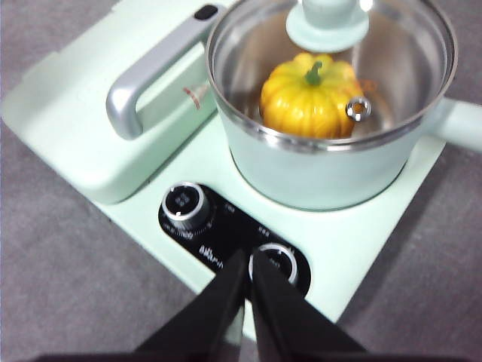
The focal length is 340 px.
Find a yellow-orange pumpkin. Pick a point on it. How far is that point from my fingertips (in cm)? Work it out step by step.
Where the fingertips would meet: at (249, 261), depth ≈ 12.3 cm
Yellow-orange pumpkin: at (311, 95), depth ≈ 25.0 cm
Ahead = object depth - fingertip depth = 25.0 - 12.3 = 12.7 cm
Right of the fingertips ≈ 4.6 cm
Down from the fingertips ≈ -9.2 cm
Total distance = sqrt(ahead^2 + right^2 + down^2) = sqrt(12.7^2 + 4.6^2 + (-9.2)^2) = 16.3 cm
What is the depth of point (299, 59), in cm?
27.7
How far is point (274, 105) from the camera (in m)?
0.256
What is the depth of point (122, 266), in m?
0.321
